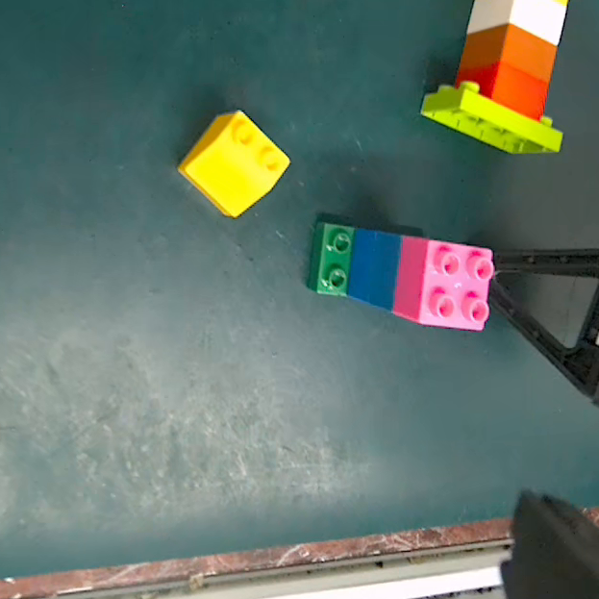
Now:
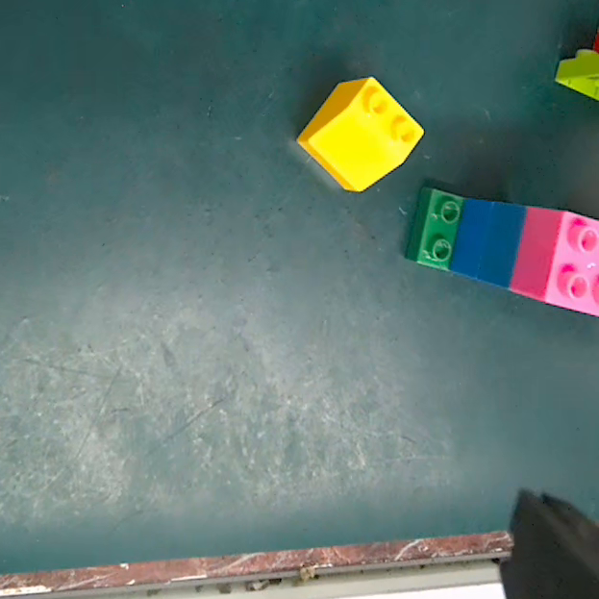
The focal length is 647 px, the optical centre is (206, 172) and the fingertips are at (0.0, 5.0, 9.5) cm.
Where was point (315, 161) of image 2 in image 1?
[195, 189]
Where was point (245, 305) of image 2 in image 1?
[128, 325]
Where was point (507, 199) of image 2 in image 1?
[385, 227]
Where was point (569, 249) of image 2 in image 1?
[436, 272]
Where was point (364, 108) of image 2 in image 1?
[233, 139]
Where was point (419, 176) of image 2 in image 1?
[297, 203]
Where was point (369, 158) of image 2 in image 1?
[241, 185]
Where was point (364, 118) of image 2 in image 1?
[233, 149]
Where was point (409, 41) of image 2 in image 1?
[284, 77]
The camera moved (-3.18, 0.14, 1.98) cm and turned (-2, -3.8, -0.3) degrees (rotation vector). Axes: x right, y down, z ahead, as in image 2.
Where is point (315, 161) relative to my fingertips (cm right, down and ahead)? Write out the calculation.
Same point in image 1: (195, 189)
Lens distortion: small
Without the rotation = (195, 189) rotated by (2, 3.8, 0.3) degrees = (238, 166)
Parallax in x = 238 − 315 = -77 px
Pixels from centre = 238 − 206 = 32 px
Depth = (focal length × move right − pixels from centre × move ahead) / parallax = (647 × (-3.18) − 32 × 1.98) / (-77) = (-2057.46 − 63.36) / (-77) = -2120.82 / (-77) = 27.5 cm
Right of the camera = (x − centre x) × depth / focal length = (315 − 206) × 27.5 / 647 = 4.6 cm
Down from the camera = (y − centre y) × depth / focal length = (161 − 172) × 27.5 / 647 = -0.5 cm
From the fingertips = (right, down, depth) − fingertips = (4.6, -0.5, 27.5) − (0.0, 5.0, 9.5) = (4.6, -5.5, 18.0) cm
Would the fingertips close on that exact spot? no
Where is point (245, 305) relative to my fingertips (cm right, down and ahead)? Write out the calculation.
Same point in image 1: (128, 325)
Lens distortion: small
Without the rotation = (128, 325) rotated by (2, 3.8, 0.3) degrees = (171, 300)
Parallax in x = 171 − 245 = -74 px
Pixels from centre = 171 − 206 = -35 px
Depth = (focal length × move right − pixels from centre × move ahead) / parallax = (647 × (-3.18) − (-35) × 1.98) / (-74) = (-2057.46 − (-69.3)) / (-74) = -1988.16 / (-74) = 26.9 cm
Right of the camera ≈ 1.7 cm
Down from the camera ≈ 5.2 cm
From the fingertips = (right, down, depth) − fingertips = (1.7, 5.2, 26.9) − (0.0, 5.0, 9.5) = (1.7, 0.2, 17.4) cm
Would the fingertips close on that exact spot? no
